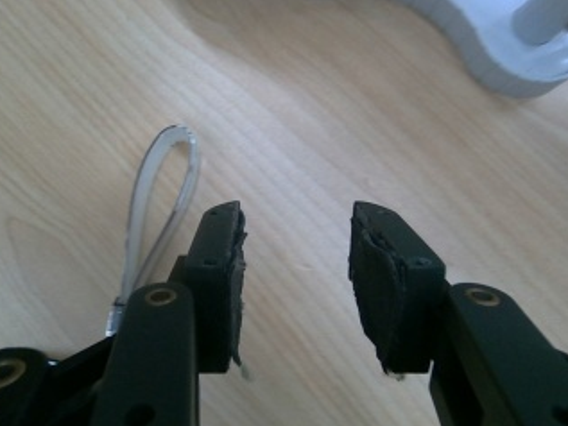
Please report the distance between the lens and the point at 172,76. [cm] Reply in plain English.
The point at 172,76 appears at a camera distance of 18 cm.
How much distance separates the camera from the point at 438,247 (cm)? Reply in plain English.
In this image, the depth of the point at 438,247 is roughly 18 cm.
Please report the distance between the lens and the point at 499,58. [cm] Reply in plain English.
The estimated depth of the point at 499,58 from the camera is 18 cm.
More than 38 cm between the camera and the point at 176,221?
nope
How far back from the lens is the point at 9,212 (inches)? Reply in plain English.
The estimated depth of the point at 9,212 from the camera is 6 in.
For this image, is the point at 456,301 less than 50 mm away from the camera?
nope
